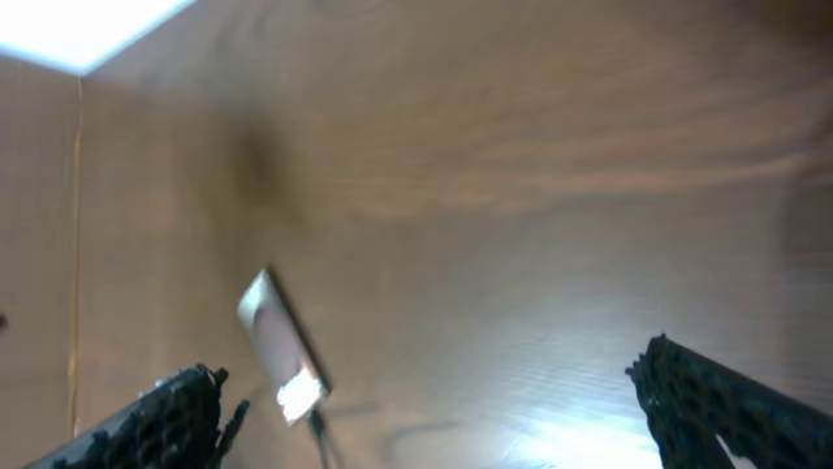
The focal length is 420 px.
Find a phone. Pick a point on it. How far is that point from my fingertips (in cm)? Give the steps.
Where the fingertips would meet: pixel (411, 387), depth ≈ 9.5 cm
Phone: pixel (281, 344), depth ≈ 47.5 cm
Forward = object depth - fingertip depth = 47.5 - 9.5 = 38.0 cm
Right of the fingertips ≈ -14.7 cm
Down from the fingertips ≈ 9.1 cm
Total distance = sqrt(forward^2 + right^2 + down^2) = sqrt(38.0^2 + (-14.7)^2 + 9.1^2) = 41.7 cm
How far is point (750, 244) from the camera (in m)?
0.248
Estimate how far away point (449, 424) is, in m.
0.360
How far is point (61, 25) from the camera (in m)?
0.700
